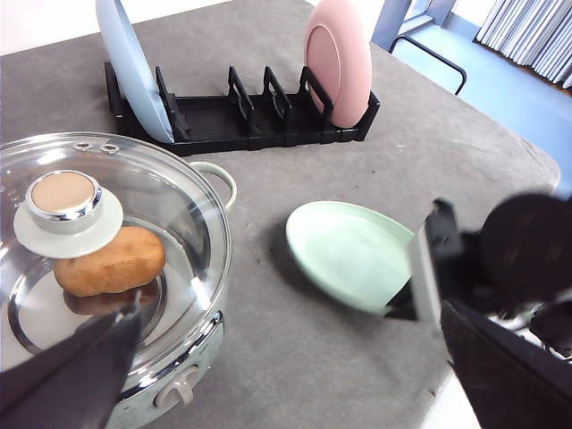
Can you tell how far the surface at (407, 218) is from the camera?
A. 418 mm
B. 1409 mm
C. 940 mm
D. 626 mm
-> D.
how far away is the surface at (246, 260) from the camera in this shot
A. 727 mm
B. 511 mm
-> B.
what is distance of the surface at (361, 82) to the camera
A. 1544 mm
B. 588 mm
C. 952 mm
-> B.
